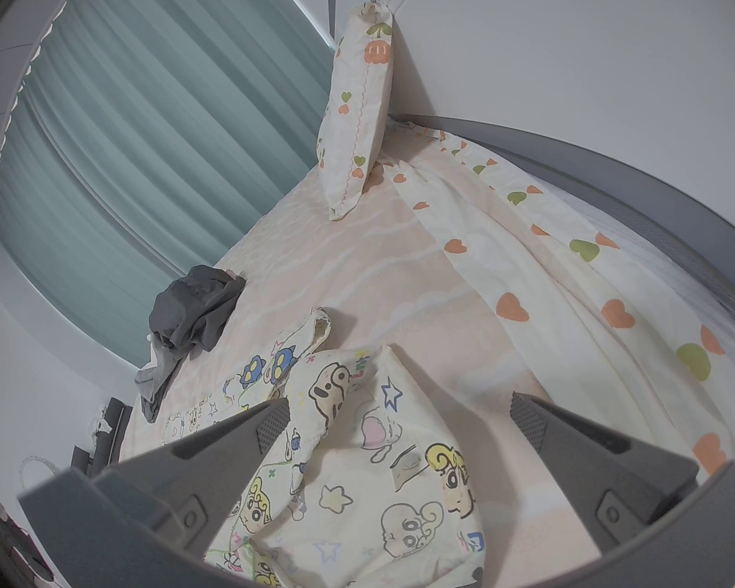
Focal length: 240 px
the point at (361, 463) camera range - 5.6 inches
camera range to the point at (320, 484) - 5.7 inches
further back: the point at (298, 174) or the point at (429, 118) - The point at (298, 174)
